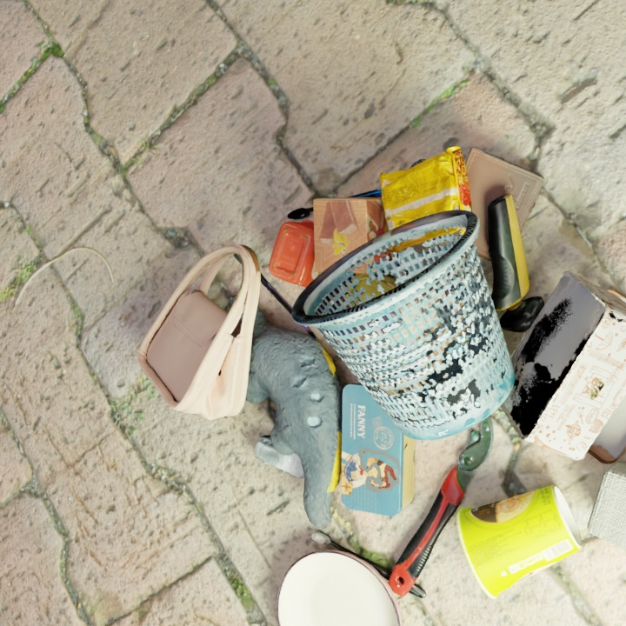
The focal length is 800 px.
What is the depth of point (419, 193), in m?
0.955
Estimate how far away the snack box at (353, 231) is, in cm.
104.0
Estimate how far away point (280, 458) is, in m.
1.109
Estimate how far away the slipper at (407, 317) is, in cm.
103.0
